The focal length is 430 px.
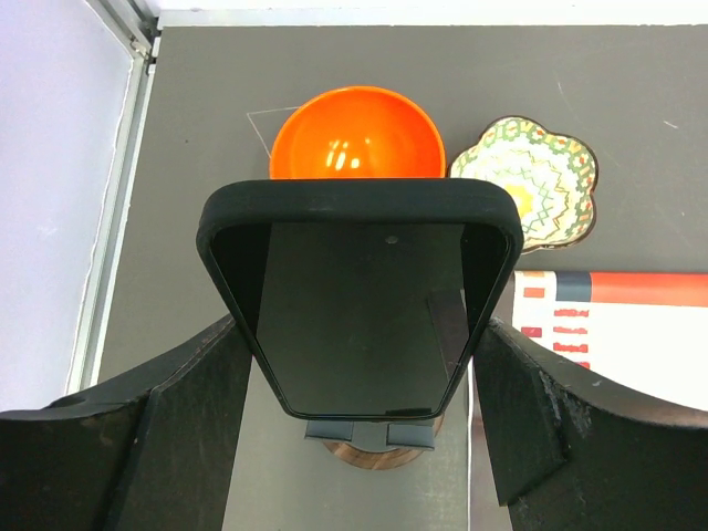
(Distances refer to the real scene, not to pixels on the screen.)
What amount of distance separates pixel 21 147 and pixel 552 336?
15.38 inches

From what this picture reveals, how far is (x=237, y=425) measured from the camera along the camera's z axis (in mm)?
125

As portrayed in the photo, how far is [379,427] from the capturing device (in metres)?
0.28

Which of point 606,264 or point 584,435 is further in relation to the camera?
point 606,264

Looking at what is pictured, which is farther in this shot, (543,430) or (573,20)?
(573,20)

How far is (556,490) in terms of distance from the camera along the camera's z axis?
8.1 cm

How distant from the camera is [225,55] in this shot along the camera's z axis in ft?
1.24

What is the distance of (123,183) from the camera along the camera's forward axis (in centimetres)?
36.5

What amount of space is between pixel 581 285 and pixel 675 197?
0.345ft

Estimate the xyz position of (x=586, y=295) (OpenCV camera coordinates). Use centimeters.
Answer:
(15.5, 2.0, 29.4)

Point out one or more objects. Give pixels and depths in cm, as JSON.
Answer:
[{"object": "black phone", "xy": [360, 300], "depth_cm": 11.3}, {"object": "orange bowl", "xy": [354, 133], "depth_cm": 30.2}, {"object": "patterned dish", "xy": [537, 183], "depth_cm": 31.4}, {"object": "phone stand", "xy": [376, 451], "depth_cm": 28.0}]

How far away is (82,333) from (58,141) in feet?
0.49

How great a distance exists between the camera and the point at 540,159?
12.21 inches

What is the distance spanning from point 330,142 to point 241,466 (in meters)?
0.23

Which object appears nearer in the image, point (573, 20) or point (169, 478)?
point (169, 478)

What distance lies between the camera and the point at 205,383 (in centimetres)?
10.1

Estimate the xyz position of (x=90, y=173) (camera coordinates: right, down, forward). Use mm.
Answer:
(-227, -78, 360)

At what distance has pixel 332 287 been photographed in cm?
10.7
